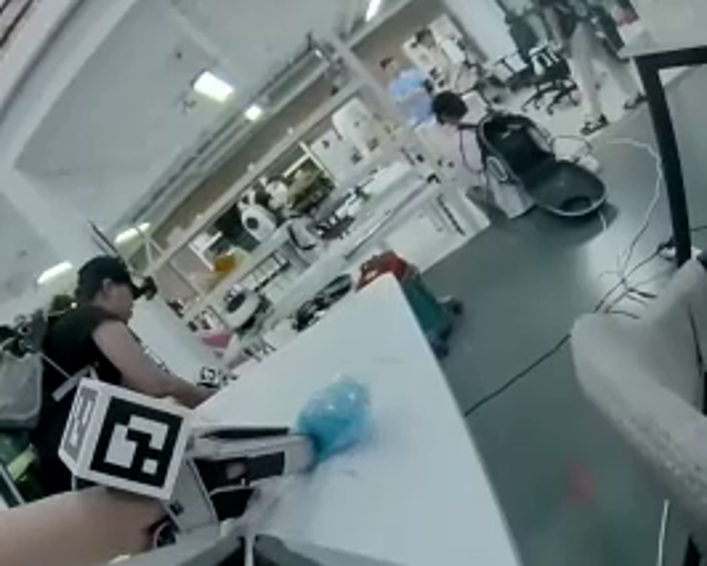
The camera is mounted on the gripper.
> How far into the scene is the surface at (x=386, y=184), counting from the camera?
Its depth is about 10.1 feet.
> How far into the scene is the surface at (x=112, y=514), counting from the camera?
Its depth is about 0.7 feet.
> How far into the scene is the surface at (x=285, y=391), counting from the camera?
Its depth is about 1.7 feet.
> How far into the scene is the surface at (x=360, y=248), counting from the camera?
Its depth is about 8.5 feet.
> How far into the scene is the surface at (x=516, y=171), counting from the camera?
Its depth is about 6.9 feet.
